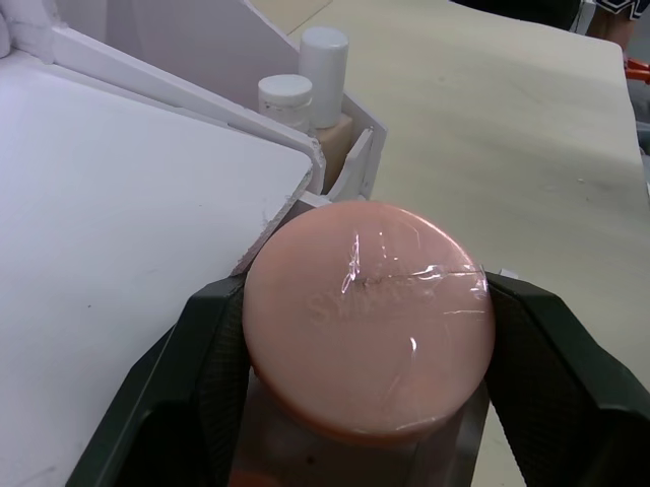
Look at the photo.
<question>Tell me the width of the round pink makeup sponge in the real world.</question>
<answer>0.055 m.</answer>
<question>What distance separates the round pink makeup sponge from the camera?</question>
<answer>0.082 m.</answer>
